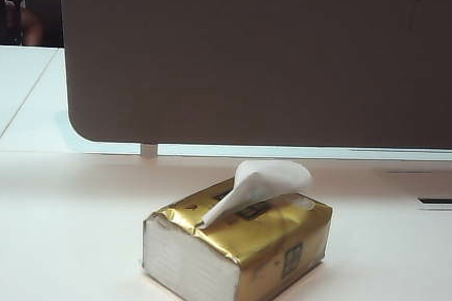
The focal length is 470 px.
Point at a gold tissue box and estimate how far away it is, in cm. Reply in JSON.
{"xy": [228, 267], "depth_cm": 32.7}
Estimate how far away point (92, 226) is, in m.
0.461
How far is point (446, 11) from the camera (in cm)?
57.7
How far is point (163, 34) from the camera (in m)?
0.545
